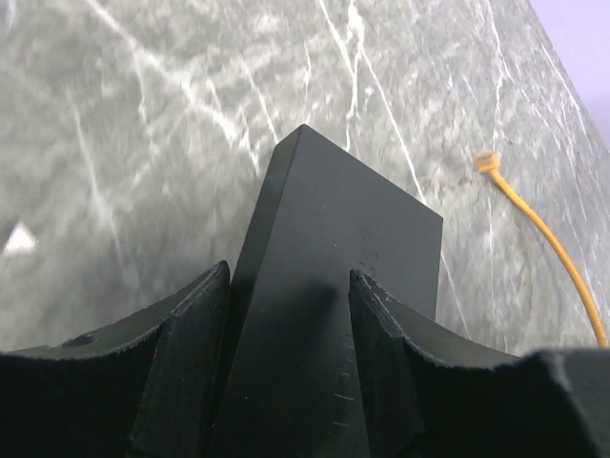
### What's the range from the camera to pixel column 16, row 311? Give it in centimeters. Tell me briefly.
Relative to the camera, pixel column 16, row 311 sits at a depth of 11.4 centimeters.

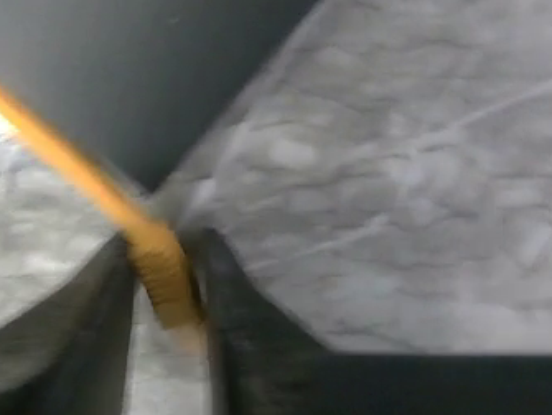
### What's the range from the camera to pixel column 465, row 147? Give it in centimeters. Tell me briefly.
Relative to the camera, pixel column 465, row 147 sits at a depth of 14.8 centimeters.

